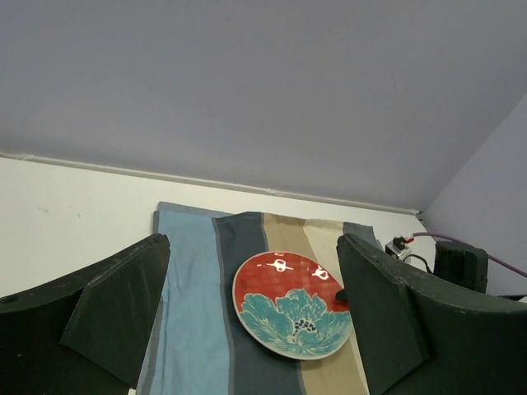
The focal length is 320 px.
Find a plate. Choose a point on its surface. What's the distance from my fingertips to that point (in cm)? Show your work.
Where the fingertips would meet: at (253, 237), depth ≈ 14.9 cm
Plate: at (288, 308), depth ≈ 56.1 cm
Ahead = object depth - fingertip depth = 56.1 - 14.9 = 41.2 cm
Right of the fingertips ≈ 4.5 cm
Down from the fingertips ≈ 16.9 cm
Straight-line distance = √(ahead² + right² + down²) = √(41.2² + 4.5² + 16.9²) = 44.8 cm
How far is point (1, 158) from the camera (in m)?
0.61
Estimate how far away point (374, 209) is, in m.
0.96
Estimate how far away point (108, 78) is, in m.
0.59
